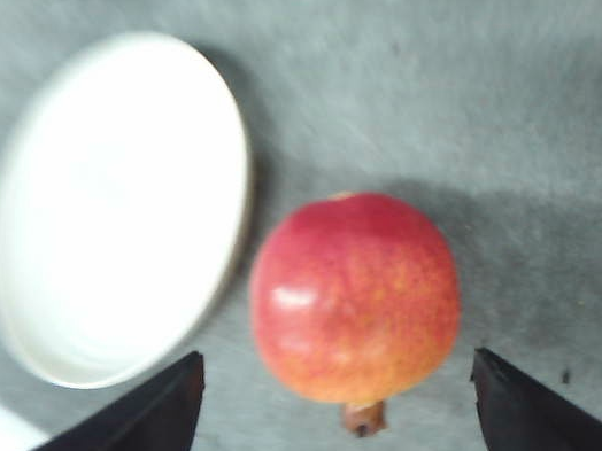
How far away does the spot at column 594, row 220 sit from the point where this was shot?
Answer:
19.1 cm
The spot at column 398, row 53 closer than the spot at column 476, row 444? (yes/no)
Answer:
no
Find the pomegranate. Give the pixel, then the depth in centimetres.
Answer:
column 356, row 297, 15.9 cm
